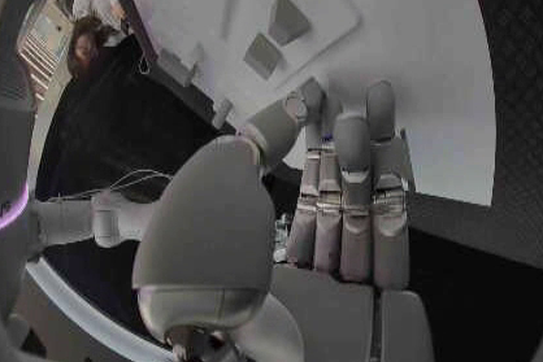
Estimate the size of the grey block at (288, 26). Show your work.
True size ~ 1.8 cm
Edges: (271, 9), (299, 37)
Size in the image = sqrt((299 - 271)**2 + (37 - 9)**2) = 40 px
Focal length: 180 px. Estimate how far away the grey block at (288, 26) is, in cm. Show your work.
Distance = focal length * true size / size in the image = 180 * 1.8 / 40 = 8.1 cm
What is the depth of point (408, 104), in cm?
9.1
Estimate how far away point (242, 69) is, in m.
0.171
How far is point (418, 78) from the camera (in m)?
0.074
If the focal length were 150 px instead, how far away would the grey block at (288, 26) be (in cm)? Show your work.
Distance = focal length * true size / size in the image = 150 * 1.8 / 40 = 6.8 cm
